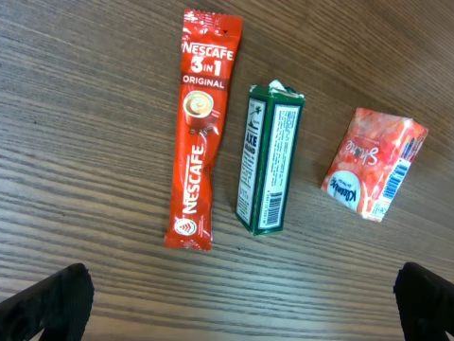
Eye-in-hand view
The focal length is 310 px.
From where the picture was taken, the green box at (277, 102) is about 18 cm away.
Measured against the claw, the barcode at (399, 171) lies right.
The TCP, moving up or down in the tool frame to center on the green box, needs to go 3 cm up.
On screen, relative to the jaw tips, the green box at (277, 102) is higher.
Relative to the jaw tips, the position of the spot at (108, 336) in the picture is lower.
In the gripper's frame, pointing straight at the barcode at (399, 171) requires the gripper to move down.
